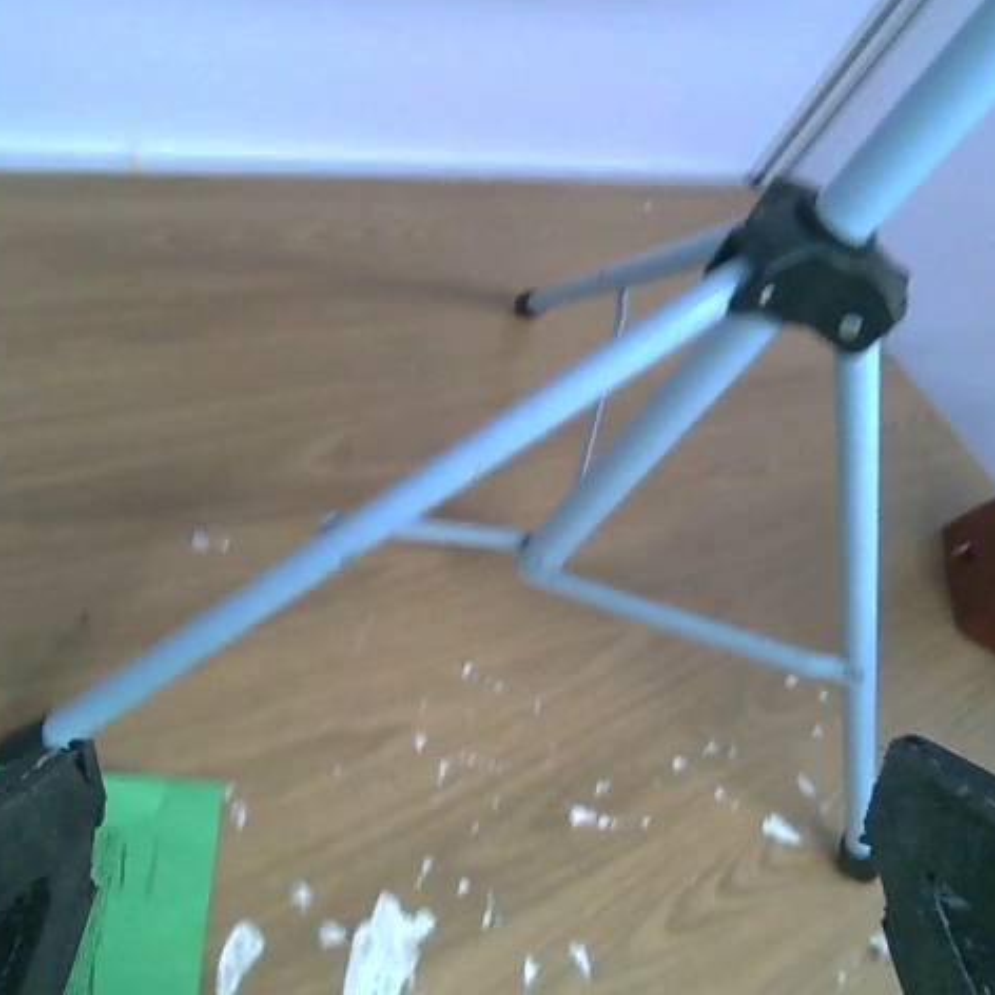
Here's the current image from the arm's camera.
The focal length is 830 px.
How far left/right must the TCP travel to sit in line with the stand seen at (804,262)? right by 9.3 cm
Depth reading at the stand seen at (804,262)? 23.5 cm
in my own camera frame should I move up or down so I'm pointing straight at the stand seen at (804,262) up
